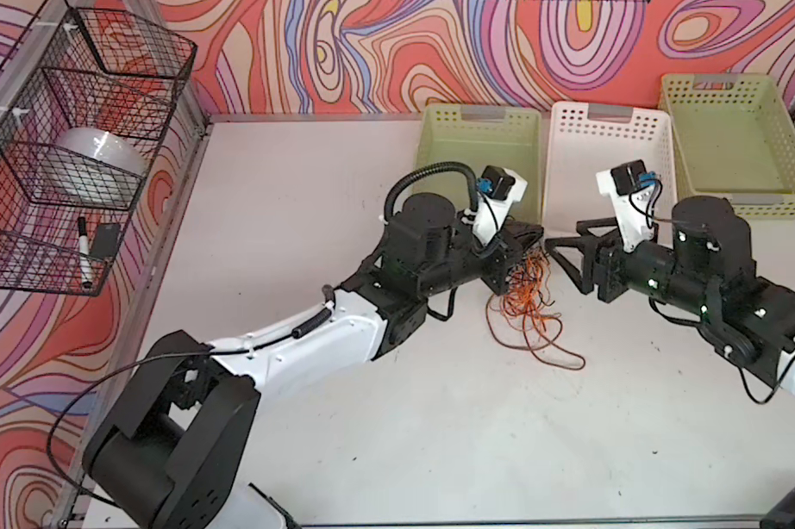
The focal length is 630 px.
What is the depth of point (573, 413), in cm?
87.3
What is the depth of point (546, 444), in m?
0.851
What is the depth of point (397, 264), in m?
0.667
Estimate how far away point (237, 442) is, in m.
0.455
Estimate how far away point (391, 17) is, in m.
1.118
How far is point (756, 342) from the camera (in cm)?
56.3
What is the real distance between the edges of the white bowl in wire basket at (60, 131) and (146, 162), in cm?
11.5
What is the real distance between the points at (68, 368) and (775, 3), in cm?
125.1
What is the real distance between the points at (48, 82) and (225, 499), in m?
0.568
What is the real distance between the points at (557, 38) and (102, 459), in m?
0.943
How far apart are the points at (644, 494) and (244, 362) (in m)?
0.576
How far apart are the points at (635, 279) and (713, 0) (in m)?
0.650
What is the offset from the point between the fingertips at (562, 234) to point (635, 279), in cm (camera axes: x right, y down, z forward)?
6.4, 3.9, -9.4
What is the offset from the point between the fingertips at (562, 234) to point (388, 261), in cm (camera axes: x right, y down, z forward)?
-19.9, 2.0, -9.6
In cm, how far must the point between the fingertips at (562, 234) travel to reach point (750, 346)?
25.9
